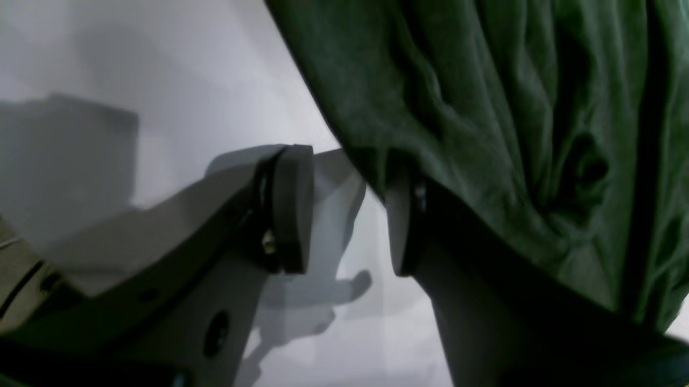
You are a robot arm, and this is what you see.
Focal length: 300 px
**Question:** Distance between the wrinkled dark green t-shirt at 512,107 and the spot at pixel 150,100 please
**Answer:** 13.9 cm

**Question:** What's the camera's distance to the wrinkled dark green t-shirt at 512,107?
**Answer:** 13.2 cm

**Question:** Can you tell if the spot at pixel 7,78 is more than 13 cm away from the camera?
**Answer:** no

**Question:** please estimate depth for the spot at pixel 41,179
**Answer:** 8.0 cm

